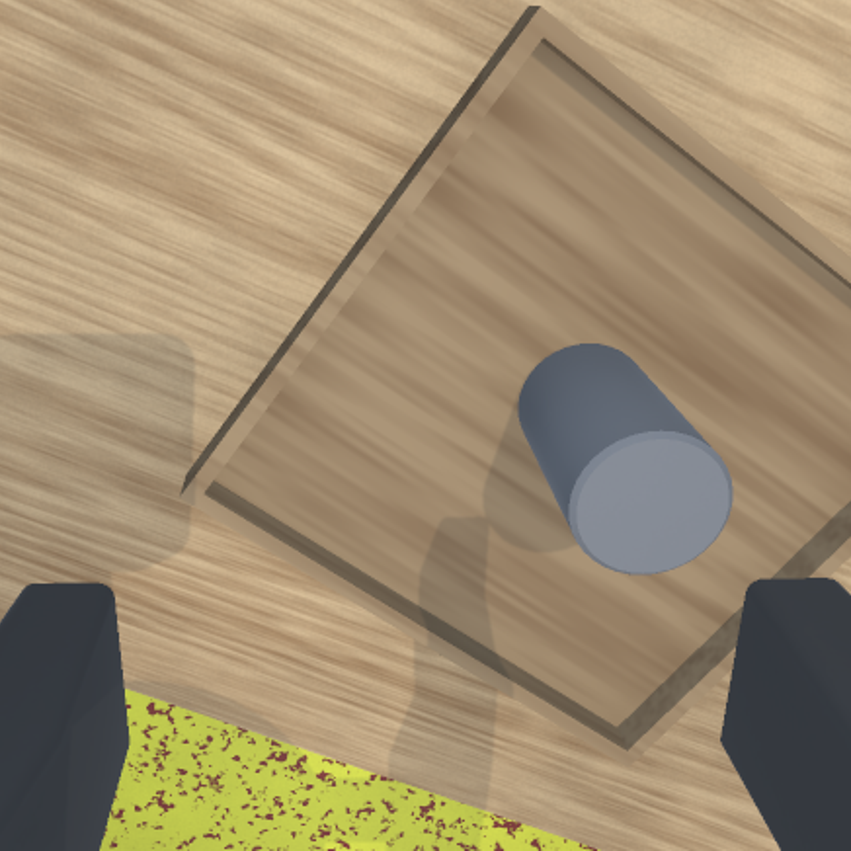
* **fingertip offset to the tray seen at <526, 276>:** Right 1.2 in / up 0.6 in / forward 4.4 in.
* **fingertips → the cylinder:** 2.9 in.
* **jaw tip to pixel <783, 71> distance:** 5.9 in.
